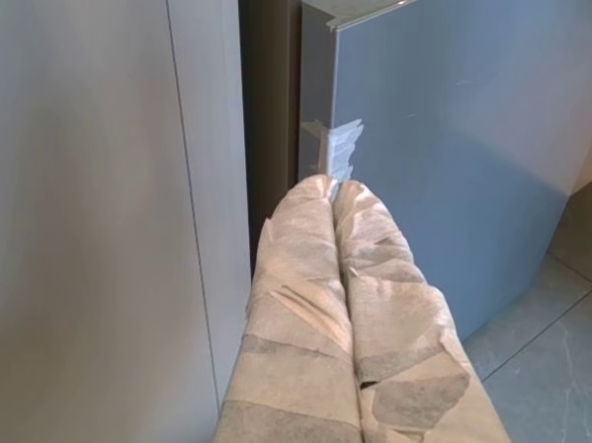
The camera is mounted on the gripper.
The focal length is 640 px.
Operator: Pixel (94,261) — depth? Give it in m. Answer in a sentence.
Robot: Pixel (94,261) has a depth from the camera of 0.602 m.
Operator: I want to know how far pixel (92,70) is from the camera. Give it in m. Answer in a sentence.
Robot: From where the picture was taken, pixel (92,70) is about 0.490 m away.
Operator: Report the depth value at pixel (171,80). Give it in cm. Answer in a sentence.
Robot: Pixel (171,80) sits 54.7 cm from the camera.
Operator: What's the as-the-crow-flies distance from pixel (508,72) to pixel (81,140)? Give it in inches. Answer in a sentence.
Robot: A string stretched from pixel (508,72) to pixel (81,140) would measure 19.3 in.
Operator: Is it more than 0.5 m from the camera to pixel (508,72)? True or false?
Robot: true
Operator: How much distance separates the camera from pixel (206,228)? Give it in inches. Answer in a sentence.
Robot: Pixel (206,228) has a depth from the camera of 27.0 in.
